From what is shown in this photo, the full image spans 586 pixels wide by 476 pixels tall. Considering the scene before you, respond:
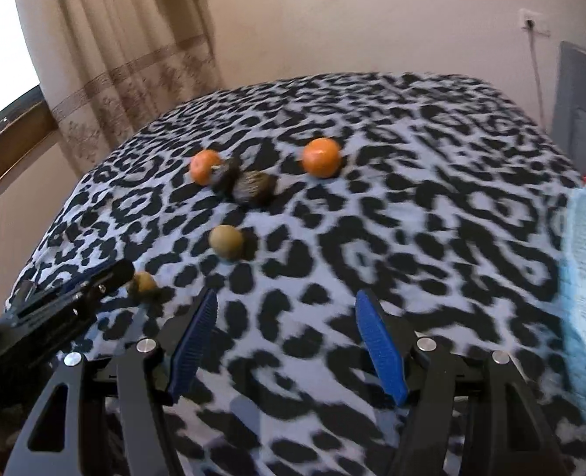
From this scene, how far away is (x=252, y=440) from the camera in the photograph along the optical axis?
0.119m

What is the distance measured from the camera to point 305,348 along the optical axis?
156mm

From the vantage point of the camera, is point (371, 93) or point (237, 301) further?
point (371, 93)

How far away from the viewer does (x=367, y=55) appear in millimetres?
916

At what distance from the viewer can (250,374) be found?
0.151 m

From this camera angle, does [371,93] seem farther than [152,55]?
No

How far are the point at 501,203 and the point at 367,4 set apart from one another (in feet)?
3.484

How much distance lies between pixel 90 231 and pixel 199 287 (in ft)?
0.710

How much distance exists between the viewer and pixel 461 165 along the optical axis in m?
0.231

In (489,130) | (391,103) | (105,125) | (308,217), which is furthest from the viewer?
(105,125)

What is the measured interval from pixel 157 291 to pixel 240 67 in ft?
4.154

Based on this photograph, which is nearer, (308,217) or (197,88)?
(308,217)

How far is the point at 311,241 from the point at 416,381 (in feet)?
0.501

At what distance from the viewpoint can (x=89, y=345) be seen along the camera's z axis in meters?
0.173

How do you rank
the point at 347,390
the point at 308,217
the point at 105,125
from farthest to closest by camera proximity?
the point at 105,125
the point at 308,217
the point at 347,390

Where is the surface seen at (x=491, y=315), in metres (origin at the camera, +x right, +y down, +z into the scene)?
(0.132, 0.053, 0.137)

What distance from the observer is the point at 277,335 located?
0.165m

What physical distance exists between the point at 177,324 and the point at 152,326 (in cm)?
12.6

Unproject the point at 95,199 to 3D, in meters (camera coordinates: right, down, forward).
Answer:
(-0.298, -0.054, 0.324)

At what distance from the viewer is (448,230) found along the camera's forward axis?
0.188 m

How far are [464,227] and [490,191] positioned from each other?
0.062m

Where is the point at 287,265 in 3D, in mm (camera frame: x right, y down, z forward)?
(-4, 20, 201)

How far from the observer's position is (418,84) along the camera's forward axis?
38.3 centimetres
